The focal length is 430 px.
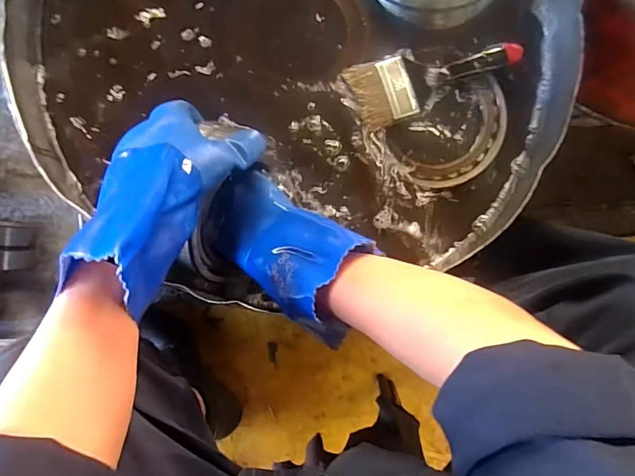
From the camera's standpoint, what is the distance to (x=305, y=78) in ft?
1.583

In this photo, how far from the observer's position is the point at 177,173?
334 millimetres

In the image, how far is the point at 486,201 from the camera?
50.0cm

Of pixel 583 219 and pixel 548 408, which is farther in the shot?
pixel 583 219

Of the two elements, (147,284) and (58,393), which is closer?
(58,393)

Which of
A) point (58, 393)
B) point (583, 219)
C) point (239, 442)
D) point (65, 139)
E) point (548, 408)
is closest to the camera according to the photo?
point (548, 408)

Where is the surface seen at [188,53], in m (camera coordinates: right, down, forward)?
(-0.142, -0.204, 0.476)

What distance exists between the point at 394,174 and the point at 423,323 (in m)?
0.219

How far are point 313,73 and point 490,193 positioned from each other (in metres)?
0.245

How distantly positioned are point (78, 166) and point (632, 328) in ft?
1.780

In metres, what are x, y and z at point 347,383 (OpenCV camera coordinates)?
(0.054, 0.265, 0.785)

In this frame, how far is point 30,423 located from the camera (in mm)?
262

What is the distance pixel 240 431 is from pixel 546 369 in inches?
26.48

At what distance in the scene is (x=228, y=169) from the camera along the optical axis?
14.70 inches

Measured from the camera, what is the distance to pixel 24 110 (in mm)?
421

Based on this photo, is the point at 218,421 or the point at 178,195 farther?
the point at 218,421

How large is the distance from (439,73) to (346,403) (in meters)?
0.583

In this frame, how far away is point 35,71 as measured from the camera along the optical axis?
455 millimetres

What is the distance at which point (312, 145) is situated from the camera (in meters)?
0.479

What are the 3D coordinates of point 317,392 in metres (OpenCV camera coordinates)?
(0.001, 0.283, 0.789)

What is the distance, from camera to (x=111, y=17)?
0.475m

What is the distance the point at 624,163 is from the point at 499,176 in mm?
503

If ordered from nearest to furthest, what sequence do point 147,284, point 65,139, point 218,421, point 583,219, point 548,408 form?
point 548,408, point 147,284, point 65,139, point 218,421, point 583,219
